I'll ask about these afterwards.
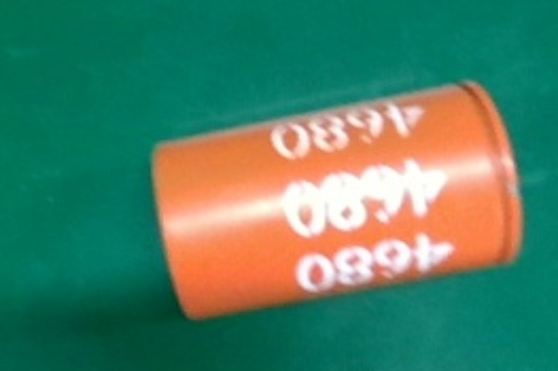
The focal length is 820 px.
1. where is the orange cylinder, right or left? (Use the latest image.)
right
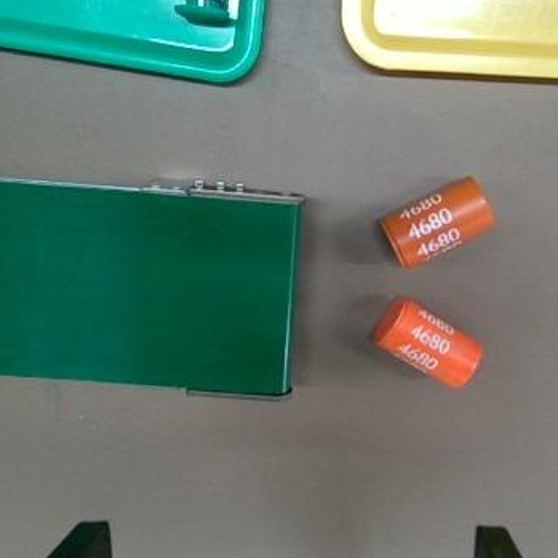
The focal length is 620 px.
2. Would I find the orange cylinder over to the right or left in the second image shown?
right
